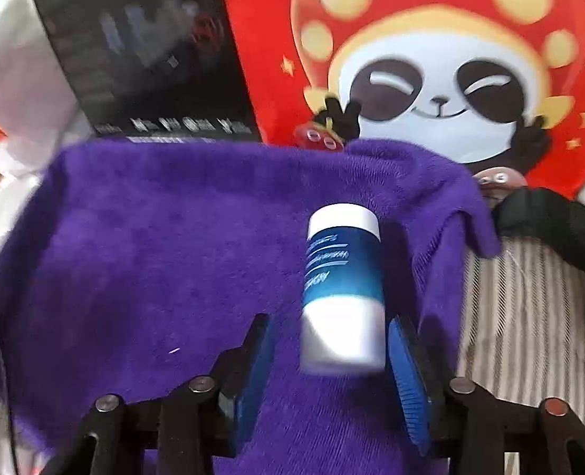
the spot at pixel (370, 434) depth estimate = 12.4 centimetres
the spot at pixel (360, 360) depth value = 11.5 centimetres
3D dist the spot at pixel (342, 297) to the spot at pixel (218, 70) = 16.9 centimetres
